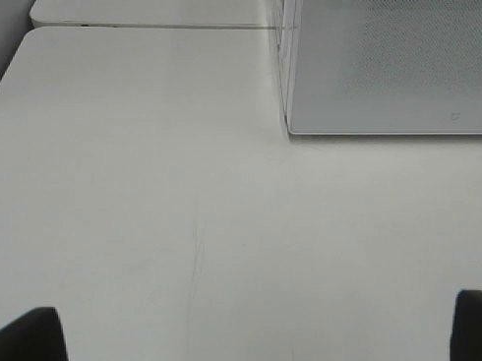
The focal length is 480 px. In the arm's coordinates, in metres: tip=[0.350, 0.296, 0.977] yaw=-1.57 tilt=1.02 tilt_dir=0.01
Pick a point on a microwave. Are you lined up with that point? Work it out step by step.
Microwave: at (369, 66)
Spot straight below the gripper: below the picture
Offset right in the picture ≈ 0.106 m
Offset up in the picture ≈ 0.355 m
Picture right, in the arm's axes = (cos(yaw), sin(yaw)) = (cos(-1.57), sin(-1.57)) = (0.001, -1.000)
Picture up, in the arm's axes = (-sin(yaw), cos(yaw)) = (1.000, 0.001)
Move = offset right · picture right + offset up · picture up = 0.106 · (0.001, -1.000) + 0.355 · (1.000, 0.001) = (0.355, -0.106) m
Target = tip + move = (0.350, 0.296) + (0.355, -0.106) = (0.705, 0.190) m
Distance to move = √(0.355² + (-0.106)²) = 0.370 m
Lined up (within 0.02 m)? 0.370 ≥ 0.02, so no
